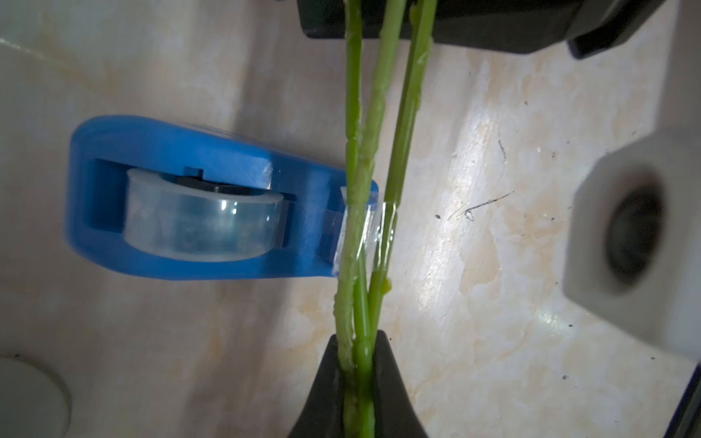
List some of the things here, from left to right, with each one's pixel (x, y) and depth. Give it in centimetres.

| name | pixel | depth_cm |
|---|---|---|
| blue tape dispenser | [146, 197] | 7.4 |
| clear tape roll | [165, 218] | 7.6 |
| black plastic object | [197, 183] | 8.6 |

